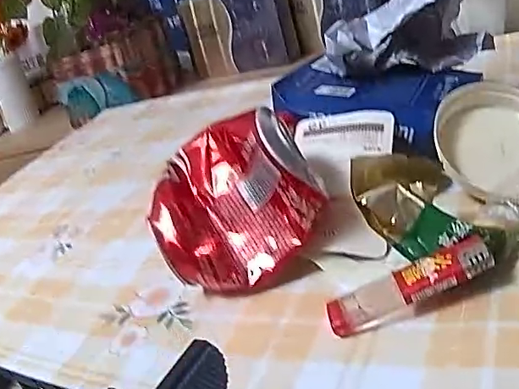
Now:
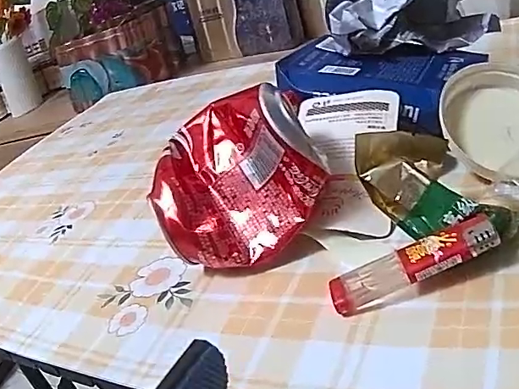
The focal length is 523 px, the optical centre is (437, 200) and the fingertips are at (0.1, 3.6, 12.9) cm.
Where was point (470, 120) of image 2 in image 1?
[465, 141]
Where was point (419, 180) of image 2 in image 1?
[414, 202]
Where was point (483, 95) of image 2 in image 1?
[477, 114]
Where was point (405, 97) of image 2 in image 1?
[400, 117]
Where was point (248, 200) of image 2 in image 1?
[246, 222]
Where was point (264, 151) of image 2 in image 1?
[261, 174]
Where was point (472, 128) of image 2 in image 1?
[467, 148]
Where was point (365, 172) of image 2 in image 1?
[361, 194]
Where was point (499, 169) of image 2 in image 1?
[493, 190]
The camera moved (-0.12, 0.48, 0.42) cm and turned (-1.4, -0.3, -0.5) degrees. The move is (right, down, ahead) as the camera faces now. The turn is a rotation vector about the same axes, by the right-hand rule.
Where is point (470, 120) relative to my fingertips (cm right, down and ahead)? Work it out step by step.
Match in image 1: (465, 141)
Lens distortion: small
With the camera's turn undone = (465, 141) rotated by (1.4, 0.3, 0.5) degrees = (468, 128)
Shift in y = 128 - 120 = 8 px, too small to triangulate
Depth ≈ 33.3 cm
Right of the camera = (x - centre x) × depth / focal length = (470 - 437) × 33.3 / 523 = 2.1 cm
Down from the camera = (y - centre y) × depth / focal length = (120 - 200) × 33.3 / 523 = -5.1 cm
Offset = (right, down, depth) - fingertips = (2.1, -5.1, 33.3) - (0.1, 3.6, 12.9) = (2.0, -8.7, 20.4) cm
Would closing now pinch that exact spot? no
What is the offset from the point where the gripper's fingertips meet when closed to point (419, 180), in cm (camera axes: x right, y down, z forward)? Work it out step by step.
Match in image 1: (414, 202)
Lens distortion: small
With the camera's turn undone = (414, 202) rotated by (1.4, 0.3, 0.5) degrees = (417, 189)
Shift in y = 189 - 180 = 9 px, too small to triangulate
Depth ≈ 26.4 cm
Right of the camera = (x - centre x) × depth / focal length = (419 - 437) × 26.4 / 523 = -0.9 cm
Down from the camera = (y - centre y) × depth / focal length = (180 - 200) × 26.4 / 523 = -1.0 cm
Offset = (right, down, depth) - fingertips = (-0.9, -1.0, 26.4) - (0.1, 3.6, 12.9) = (-1.0, -4.6, 13.5) cm
Would closing now pinch that exact spot? no
